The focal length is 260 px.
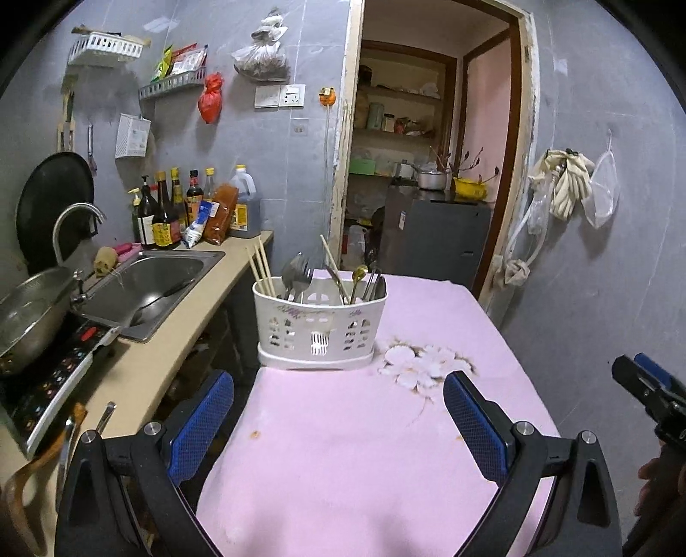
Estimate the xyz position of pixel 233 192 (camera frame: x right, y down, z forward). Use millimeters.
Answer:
(-346, -348, 764)

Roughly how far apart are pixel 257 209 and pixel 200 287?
39.2 centimetres

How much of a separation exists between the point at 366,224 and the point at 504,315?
122.7cm

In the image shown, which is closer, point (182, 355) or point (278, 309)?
point (278, 309)

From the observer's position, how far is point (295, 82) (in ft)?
2.14

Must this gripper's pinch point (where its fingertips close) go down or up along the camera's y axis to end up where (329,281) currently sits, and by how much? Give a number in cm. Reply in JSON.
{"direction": "up", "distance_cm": 6.1}

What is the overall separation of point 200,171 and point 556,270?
1.39 meters

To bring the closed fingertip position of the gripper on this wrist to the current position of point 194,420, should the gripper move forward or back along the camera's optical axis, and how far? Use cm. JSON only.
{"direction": "back", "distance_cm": 5.9}

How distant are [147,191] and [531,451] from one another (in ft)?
3.35

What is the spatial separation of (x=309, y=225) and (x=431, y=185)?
0.95 meters

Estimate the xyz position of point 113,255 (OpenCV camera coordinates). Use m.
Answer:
(-0.715, -0.137, 0.601)

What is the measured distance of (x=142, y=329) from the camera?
0.41 m

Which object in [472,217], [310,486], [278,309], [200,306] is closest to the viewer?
[310,486]

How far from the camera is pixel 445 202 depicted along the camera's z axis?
1227mm

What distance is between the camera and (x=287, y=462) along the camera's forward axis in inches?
10.43

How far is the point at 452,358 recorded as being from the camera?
449mm

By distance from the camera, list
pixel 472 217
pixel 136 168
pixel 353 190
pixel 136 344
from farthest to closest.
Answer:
1. pixel 353 190
2. pixel 472 217
3. pixel 136 168
4. pixel 136 344

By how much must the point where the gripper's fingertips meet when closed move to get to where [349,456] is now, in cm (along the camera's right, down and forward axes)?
(1.3, 15.6, 14.8)

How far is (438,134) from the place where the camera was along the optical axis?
1.76 m

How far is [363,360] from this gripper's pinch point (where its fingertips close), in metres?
0.29

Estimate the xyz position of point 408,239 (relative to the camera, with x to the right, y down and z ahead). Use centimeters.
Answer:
(36.2, -30.8, 132.1)

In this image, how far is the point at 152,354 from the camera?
36.8 centimetres

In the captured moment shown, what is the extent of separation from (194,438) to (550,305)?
1.10 m

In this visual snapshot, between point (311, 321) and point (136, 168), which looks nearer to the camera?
point (311, 321)

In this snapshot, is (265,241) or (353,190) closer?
(265,241)

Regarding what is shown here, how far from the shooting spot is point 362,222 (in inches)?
78.18

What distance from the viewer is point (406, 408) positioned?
1.136 feet
